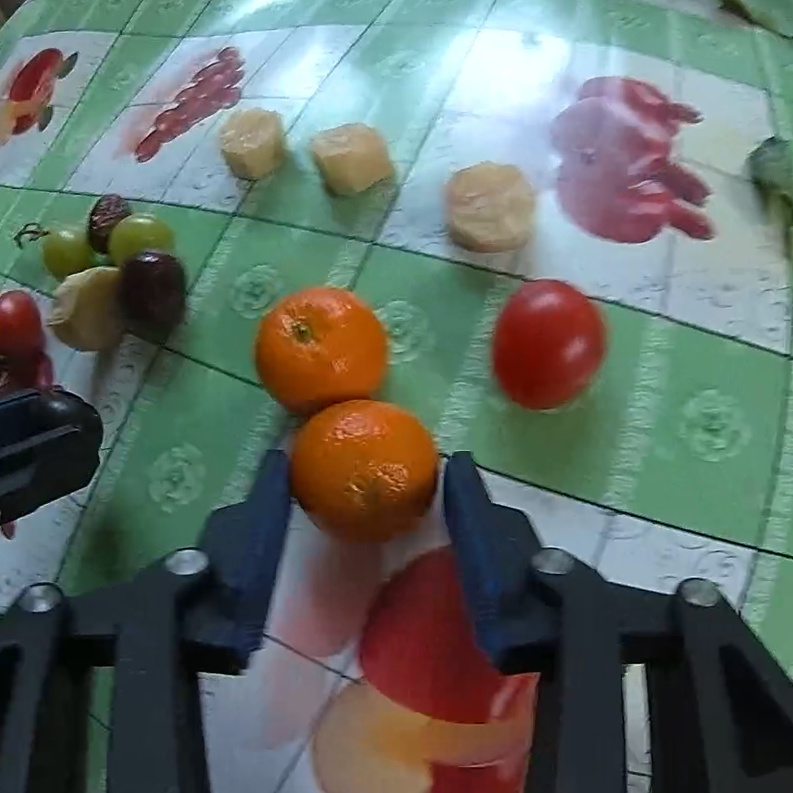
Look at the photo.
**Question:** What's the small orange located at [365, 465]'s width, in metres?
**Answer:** 0.034 metres

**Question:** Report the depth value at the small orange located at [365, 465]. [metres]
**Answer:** 0.108 metres

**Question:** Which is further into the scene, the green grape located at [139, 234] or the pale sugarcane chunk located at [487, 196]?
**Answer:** The green grape

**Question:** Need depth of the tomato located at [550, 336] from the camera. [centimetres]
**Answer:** 11.4 centimetres

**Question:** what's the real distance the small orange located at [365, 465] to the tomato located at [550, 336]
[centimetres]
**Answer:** 5.3 centimetres

